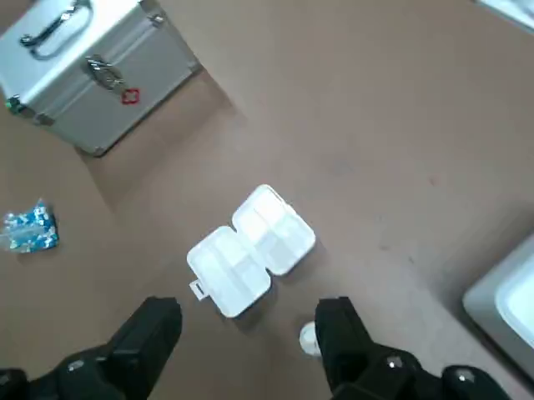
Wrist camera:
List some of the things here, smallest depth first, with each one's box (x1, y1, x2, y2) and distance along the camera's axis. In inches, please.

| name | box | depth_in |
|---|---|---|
| white plastic container | [463, 235, 534, 378] | 9.8 |
| white round bottle cap | [300, 322, 321, 357] | 13.5 |
| white plastic container | [187, 185, 316, 318] | 16.8 |
| silver metal object | [20, 0, 91, 52] | 16.9 |
| silver metal object | [86, 55, 127, 94] | 17.8 |
| silver metal object | [149, 14, 165, 28] | 17.8 |
| silver metal object | [33, 113, 55, 127] | 17.8 |
| blue capsule blister pack | [0, 200, 58, 253] | 20.8 |

